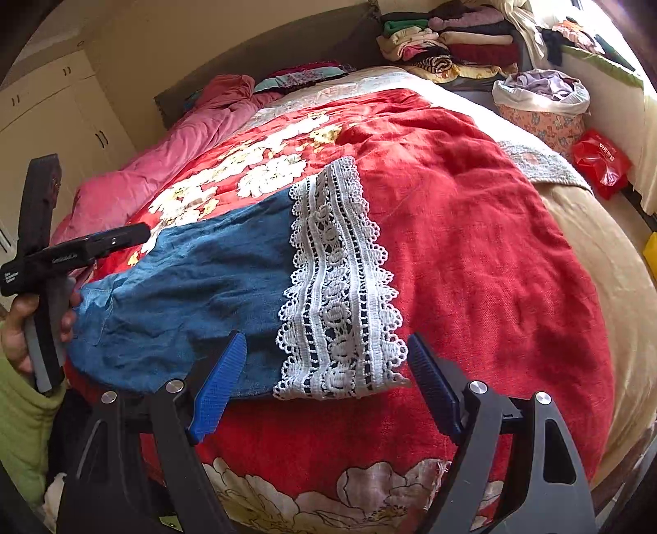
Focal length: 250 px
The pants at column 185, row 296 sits 8in from the camera.
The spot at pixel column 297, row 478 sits 4in from the camera.
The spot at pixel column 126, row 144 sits 78in from the camera.
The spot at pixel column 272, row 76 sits 52in from the camera.
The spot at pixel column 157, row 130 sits 78in from the camera.
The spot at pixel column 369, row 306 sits 5in from the camera.
